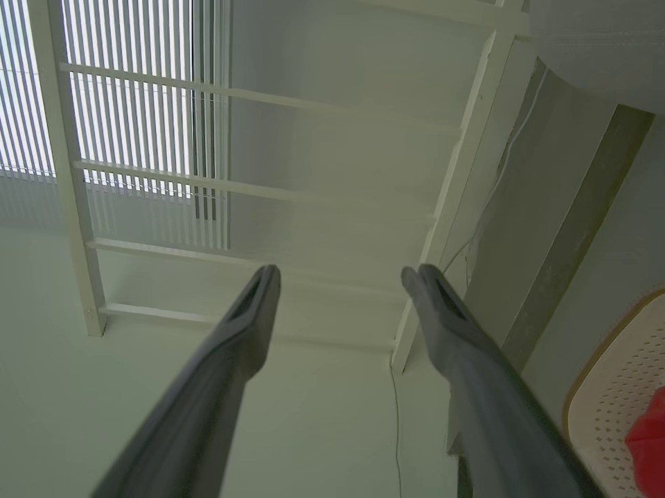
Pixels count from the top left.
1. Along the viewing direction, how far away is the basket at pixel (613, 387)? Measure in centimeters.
43.1 cm
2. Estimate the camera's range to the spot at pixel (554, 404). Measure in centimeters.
65.0 cm
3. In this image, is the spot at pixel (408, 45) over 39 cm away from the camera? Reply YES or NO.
YES
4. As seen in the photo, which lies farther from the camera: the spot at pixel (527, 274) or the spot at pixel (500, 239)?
The spot at pixel (500, 239)
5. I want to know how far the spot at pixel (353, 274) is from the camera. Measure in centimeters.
104.1 cm
